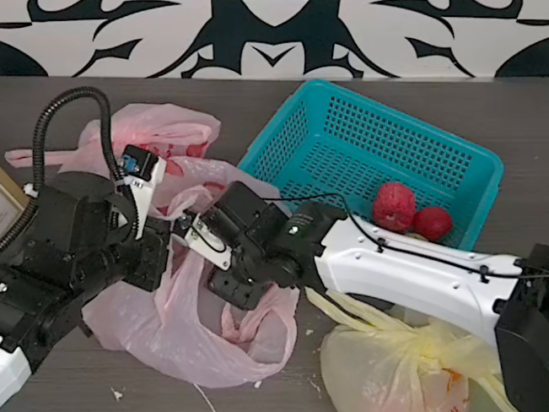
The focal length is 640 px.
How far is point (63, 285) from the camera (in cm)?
56.6
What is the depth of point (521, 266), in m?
0.52
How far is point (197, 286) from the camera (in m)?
0.81
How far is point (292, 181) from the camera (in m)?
1.08
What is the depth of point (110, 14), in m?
1.14
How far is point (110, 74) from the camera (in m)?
1.25
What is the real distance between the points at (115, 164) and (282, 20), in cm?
61.3
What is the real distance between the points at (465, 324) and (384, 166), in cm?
59.2
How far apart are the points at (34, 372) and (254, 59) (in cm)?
81.6
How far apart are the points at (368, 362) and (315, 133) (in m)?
0.46
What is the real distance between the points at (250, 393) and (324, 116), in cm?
47.5
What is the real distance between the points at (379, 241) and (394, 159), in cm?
52.9
